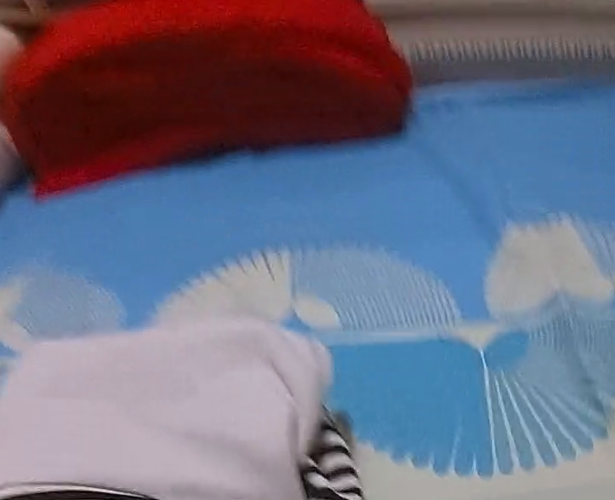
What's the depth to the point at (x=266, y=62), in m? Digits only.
0.805
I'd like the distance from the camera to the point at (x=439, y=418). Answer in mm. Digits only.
407
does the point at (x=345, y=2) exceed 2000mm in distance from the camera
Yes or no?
No
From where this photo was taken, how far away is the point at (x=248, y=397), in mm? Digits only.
332
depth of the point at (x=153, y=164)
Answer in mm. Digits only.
895
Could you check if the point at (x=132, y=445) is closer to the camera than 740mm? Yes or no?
Yes
